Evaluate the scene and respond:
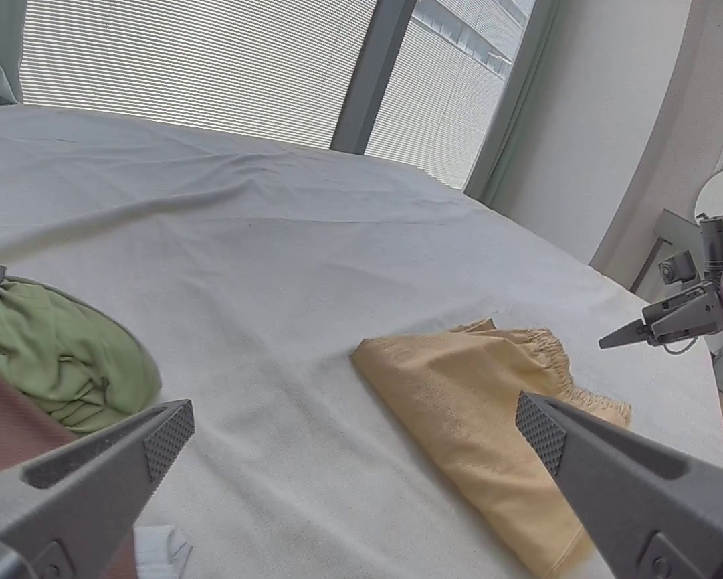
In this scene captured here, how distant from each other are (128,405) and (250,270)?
0.758 ft

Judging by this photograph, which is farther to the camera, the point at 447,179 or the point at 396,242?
the point at 447,179

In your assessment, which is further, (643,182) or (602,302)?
(643,182)

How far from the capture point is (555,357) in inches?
14.69

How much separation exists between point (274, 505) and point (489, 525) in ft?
0.52

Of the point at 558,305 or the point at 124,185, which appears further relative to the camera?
the point at 558,305

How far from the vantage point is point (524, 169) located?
1.93 m

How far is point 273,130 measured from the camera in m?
1.26

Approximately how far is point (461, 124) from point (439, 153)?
0.723 feet

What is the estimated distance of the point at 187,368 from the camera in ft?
0.86

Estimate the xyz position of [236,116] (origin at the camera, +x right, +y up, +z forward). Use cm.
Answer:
(-46.5, 62.7, 112.5)

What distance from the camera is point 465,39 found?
4.735 feet

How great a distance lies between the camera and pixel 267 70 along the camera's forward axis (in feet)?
3.59

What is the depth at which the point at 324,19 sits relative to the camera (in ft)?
3.59

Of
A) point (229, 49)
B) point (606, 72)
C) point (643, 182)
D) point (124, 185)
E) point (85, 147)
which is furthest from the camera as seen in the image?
point (643, 182)

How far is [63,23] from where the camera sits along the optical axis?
0.58 metres

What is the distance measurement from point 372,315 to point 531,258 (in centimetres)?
66.5

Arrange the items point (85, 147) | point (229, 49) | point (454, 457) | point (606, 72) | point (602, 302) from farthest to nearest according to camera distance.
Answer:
point (606, 72), point (229, 49), point (602, 302), point (85, 147), point (454, 457)

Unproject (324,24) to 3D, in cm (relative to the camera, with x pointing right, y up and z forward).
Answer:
(-14.3, 103.2, 110.7)

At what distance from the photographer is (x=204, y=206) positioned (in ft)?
1.61

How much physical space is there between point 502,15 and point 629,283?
1.94m

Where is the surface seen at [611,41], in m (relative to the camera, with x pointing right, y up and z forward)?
(1.476, 1.351, 1.401)

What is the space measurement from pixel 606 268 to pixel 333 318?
2483 mm
